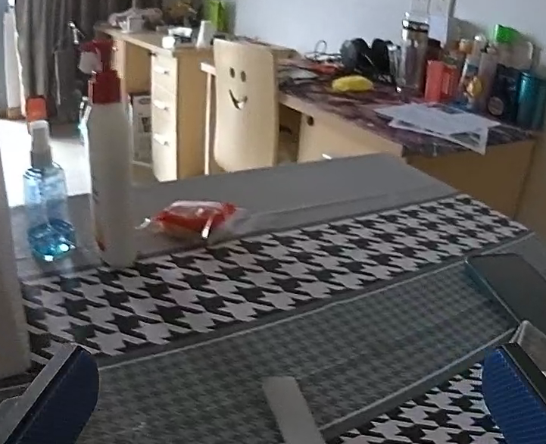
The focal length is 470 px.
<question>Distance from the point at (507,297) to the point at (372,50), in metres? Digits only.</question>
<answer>1.162</answer>
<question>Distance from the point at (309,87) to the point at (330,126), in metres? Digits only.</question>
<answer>0.239</answer>
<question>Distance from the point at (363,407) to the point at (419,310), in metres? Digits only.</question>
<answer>0.126</answer>
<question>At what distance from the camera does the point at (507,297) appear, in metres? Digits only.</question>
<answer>0.383</answer>
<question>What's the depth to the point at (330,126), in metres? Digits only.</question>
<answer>1.013</answer>
